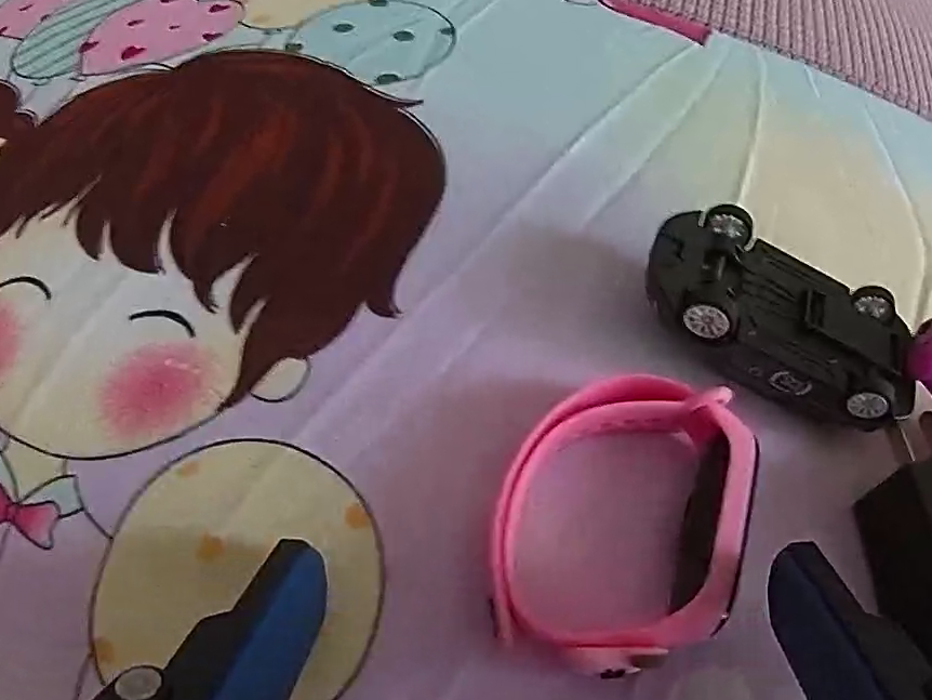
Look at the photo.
Input: If a sheet were pulled sideways across the picture so it covered the pink watch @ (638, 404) before the black toy car, which side would it come from, left or right?
Output: left
Input: Which direction, right or left, is a sideways-moving arm going if it passes over the pink watch before the black toy car?
Output: right
